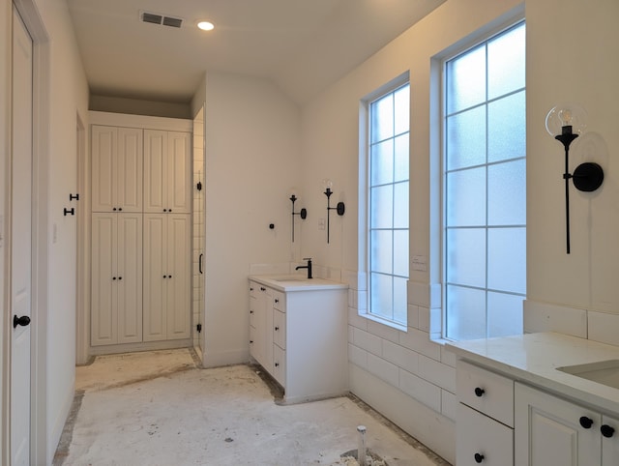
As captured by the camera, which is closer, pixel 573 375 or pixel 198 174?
pixel 573 375

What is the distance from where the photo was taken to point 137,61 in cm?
402

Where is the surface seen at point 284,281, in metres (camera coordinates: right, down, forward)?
(-0.21, 0.42, 3.77)

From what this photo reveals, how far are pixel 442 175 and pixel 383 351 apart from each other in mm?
1273

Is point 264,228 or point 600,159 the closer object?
point 600,159

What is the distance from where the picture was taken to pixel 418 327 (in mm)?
2668

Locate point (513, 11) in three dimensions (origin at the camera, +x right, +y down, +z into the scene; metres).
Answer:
(0.96, -1.05, 2.04)

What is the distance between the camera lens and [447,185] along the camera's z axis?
261 cm

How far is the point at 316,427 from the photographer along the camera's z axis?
2.88 metres

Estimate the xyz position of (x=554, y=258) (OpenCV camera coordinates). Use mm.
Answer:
(1036, 108, 1833)

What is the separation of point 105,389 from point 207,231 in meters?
1.61

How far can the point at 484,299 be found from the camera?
91.4 inches

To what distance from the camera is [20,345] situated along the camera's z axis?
202 centimetres

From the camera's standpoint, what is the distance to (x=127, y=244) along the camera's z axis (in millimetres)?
4723

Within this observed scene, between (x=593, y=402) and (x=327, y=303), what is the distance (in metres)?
2.44

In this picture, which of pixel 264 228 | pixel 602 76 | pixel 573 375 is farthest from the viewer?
pixel 264 228

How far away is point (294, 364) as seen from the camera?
3334 millimetres

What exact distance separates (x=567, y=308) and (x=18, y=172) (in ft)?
8.05

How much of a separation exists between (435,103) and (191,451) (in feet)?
8.33

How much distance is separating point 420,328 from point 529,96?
56.0 inches

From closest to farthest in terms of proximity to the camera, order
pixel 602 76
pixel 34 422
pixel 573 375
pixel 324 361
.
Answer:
pixel 573 375 < pixel 602 76 < pixel 34 422 < pixel 324 361

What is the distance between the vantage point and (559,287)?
181 centimetres
